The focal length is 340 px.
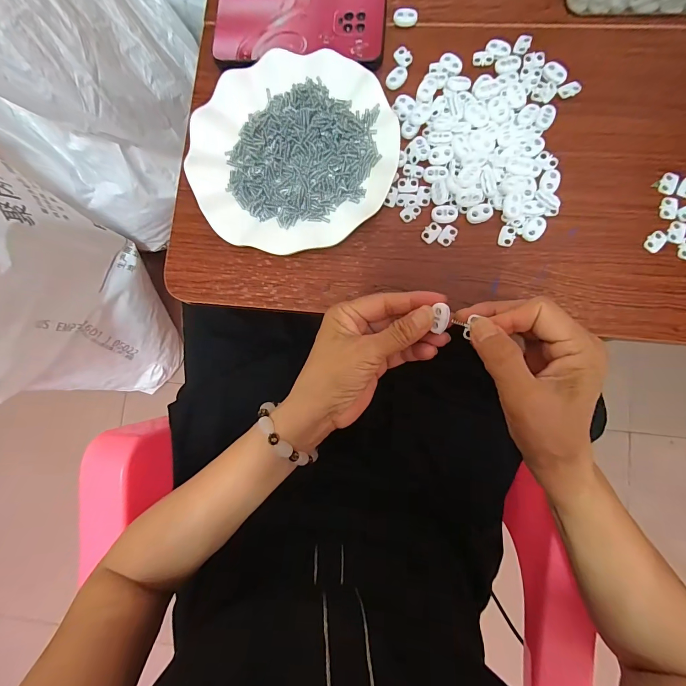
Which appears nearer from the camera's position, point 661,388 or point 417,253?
point 417,253

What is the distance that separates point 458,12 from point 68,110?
51.0 centimetres

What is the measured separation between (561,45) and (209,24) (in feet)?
1.109

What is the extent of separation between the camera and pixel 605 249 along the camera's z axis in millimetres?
295

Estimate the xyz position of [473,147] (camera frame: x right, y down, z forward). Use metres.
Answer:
(0.113, -0.169, 0.295)

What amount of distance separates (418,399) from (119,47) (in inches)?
25.31

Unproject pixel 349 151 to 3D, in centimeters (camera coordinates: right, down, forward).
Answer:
(0.6, -17.1, 30.6)

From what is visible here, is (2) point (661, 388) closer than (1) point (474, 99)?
No

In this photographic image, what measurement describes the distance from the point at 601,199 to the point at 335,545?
1.407 ft

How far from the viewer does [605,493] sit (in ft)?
0.741

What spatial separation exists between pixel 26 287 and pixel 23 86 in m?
0.257

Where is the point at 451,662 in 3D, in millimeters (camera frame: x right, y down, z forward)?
(104, 308, 328)

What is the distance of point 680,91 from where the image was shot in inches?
11.98

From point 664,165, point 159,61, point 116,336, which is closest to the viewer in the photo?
point 664,165

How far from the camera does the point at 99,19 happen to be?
1.519 feet

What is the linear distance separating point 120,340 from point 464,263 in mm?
677

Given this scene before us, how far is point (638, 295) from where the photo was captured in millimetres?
289

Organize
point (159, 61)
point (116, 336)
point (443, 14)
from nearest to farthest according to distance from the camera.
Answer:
point (443, 14) → point (159, 61) → point (116, 336)

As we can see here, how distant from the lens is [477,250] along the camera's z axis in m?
0.303

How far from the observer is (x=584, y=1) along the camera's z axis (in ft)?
1.008

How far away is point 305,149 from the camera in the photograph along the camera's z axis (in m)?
0.313

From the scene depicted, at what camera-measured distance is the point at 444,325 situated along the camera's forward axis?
9.72 inches

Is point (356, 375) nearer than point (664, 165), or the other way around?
point (356, 375)
